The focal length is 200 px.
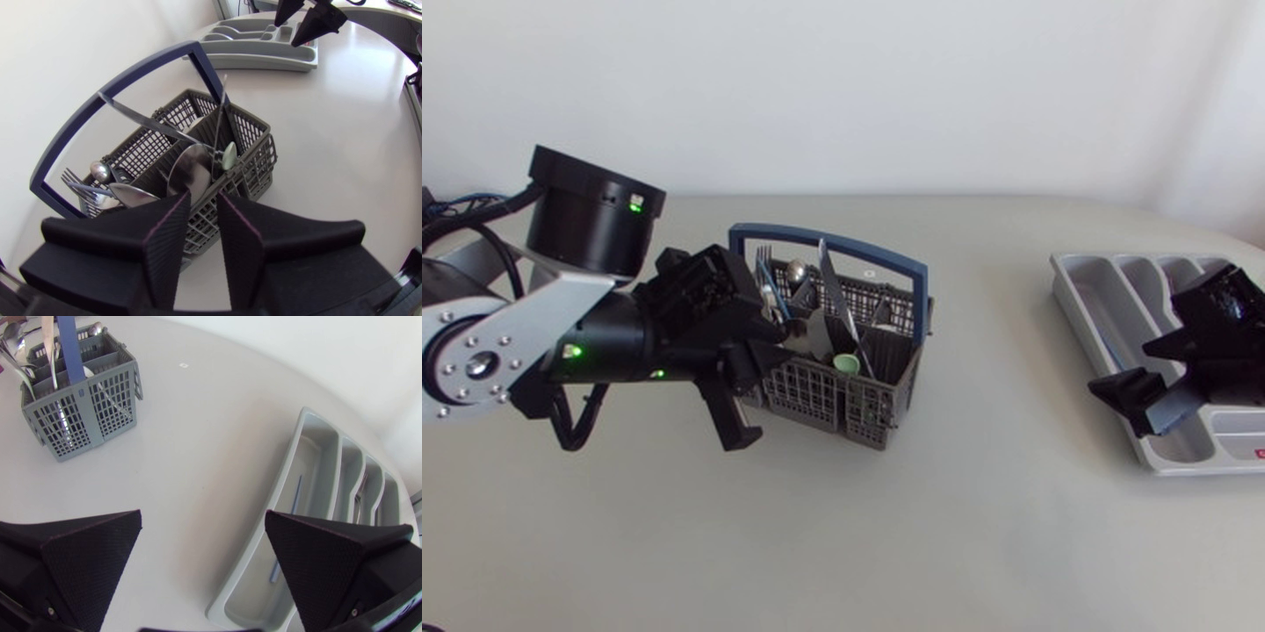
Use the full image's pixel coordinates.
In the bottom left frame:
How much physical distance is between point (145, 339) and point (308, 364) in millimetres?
501

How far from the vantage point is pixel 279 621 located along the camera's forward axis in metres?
0.165

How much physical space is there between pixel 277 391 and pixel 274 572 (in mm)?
390

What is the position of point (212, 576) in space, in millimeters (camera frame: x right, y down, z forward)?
(3, 119, 211)

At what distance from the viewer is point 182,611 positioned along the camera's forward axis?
0.601 ft

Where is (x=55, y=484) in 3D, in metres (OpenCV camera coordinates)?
(-0.216, 0.019, 0.218)

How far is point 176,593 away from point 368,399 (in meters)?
0.712

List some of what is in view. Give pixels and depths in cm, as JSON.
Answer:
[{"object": "organizer", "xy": [318, 466], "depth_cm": 32.1}]

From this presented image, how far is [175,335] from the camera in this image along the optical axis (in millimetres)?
507

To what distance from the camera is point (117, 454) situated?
0.264 m

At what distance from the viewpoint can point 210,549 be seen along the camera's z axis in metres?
0.227

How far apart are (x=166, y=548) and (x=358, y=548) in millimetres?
210

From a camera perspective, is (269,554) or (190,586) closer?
(190,586)

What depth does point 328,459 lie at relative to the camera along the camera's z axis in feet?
0.980

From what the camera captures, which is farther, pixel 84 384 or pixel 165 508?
pixel 165 508

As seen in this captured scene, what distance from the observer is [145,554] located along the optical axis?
20.8cm

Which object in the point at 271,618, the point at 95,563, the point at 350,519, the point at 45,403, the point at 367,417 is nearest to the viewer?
the point at 95,563

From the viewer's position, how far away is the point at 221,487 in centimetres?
27.2
